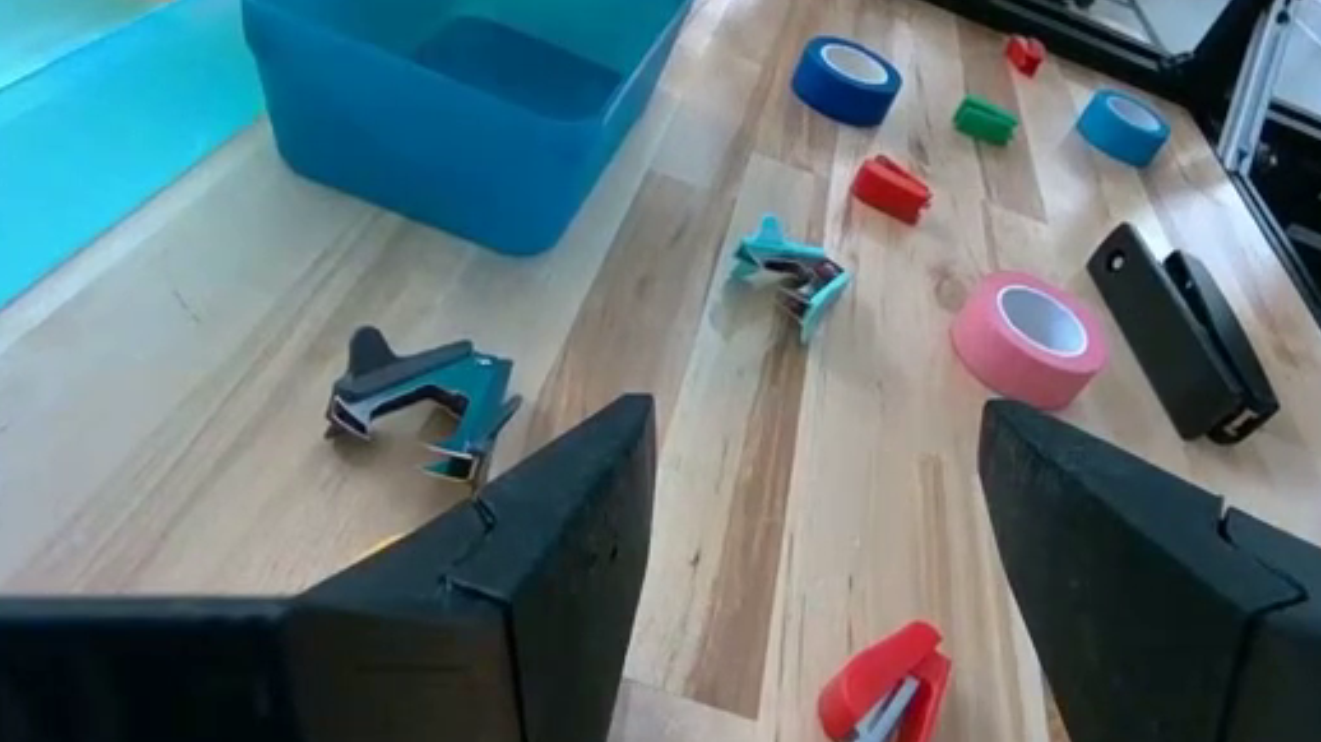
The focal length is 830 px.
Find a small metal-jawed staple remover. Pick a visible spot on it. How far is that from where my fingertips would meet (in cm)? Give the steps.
Where the fingertips would meet: pixel (824, 450), depth ≈ 11.0 cm
Small metal-jawed staple remover: pixel (450, 376), depth ≈ 24.4 cm
Forward = object depth - fingertip depth = 24.4 - 11.0 = 13.4 cm
Right of the fingertips ≈ -9.8 cm
Down from the fingertips ≈ 0.2 cm
Total distance = √(forward² + right² + down²) = √(13.4² + (-9.8)² + 0.2²) = 16.6 cm
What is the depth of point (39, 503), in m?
0.20
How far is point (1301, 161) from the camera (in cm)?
74.3
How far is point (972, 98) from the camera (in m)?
0.58
